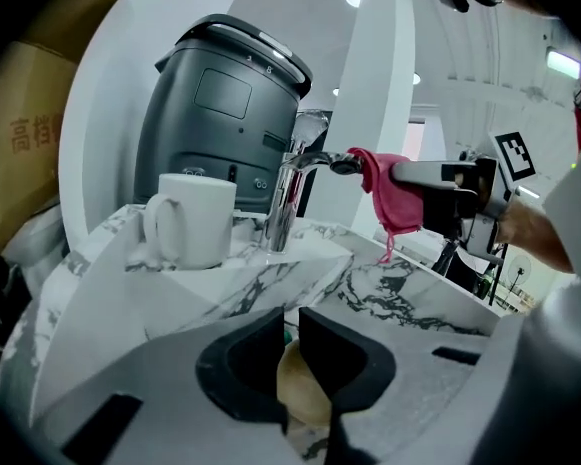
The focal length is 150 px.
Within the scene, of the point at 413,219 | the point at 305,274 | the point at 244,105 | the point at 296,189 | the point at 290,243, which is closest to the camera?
the point at 413,219

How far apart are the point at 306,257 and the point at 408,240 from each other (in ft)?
2.153

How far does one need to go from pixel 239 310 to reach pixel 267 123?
0.551 m

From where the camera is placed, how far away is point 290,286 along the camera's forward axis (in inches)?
9.62

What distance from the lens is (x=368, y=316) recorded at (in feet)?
0.955

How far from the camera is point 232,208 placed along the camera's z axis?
0.159m

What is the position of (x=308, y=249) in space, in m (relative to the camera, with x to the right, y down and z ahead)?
(0.034, 0.032, 0.282)

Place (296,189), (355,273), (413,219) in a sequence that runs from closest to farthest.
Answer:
1. (413,219)
2. (296,189)
3. (355,273)

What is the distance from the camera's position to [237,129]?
1.293ft

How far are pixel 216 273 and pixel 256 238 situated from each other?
0.361 feet

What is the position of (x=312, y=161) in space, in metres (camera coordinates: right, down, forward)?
(0.027, -0.088, 0.176)

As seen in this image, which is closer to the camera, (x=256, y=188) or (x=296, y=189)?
(x=296, y=189)

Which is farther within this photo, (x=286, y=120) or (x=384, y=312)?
(x=286, y=120)

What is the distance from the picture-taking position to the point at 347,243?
35.1cm

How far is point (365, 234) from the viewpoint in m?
0.532

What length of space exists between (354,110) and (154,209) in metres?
0.641

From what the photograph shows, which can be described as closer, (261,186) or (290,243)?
(290,243)

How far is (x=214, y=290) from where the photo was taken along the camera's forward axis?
16.7 cm

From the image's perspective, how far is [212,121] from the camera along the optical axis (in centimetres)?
33.9

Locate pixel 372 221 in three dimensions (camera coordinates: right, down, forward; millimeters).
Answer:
(307, -42, 523)

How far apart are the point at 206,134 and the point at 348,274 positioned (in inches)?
20.78

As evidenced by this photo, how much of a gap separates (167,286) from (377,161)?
0.276 metres

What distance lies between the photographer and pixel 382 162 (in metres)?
0.157
